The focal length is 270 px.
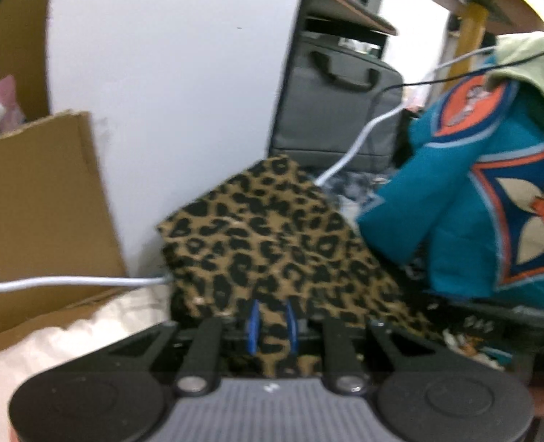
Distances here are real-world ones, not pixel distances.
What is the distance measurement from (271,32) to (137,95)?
5.85 inches

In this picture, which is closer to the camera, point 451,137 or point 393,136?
point 451,137

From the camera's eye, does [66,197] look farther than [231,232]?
No

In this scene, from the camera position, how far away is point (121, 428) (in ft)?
0.11

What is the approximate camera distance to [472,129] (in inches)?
8.63

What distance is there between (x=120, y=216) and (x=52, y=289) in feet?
0.36

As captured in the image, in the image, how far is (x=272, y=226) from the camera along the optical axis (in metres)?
0.28

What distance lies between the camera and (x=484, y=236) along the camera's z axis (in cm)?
23.3

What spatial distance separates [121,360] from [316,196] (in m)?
0.27

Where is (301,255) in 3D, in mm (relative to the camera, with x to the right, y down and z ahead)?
(28, 33, 255)

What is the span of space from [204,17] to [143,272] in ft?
0.91

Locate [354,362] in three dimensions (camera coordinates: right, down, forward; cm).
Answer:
(2.3, 3.9, 6.3)

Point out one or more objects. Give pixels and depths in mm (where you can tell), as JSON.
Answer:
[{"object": "cardboard box", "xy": [46, 204], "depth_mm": 150}, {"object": "white cable", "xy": [75, 282]}, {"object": "leopard cloth", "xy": [274, 240], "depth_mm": 261}]

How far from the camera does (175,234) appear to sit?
0.803 feet

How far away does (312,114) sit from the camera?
52.3cm

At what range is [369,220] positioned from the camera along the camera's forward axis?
34.1 centimetres

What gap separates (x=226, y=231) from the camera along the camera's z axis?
257 mm

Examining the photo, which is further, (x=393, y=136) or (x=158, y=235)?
(x=393, y=136)
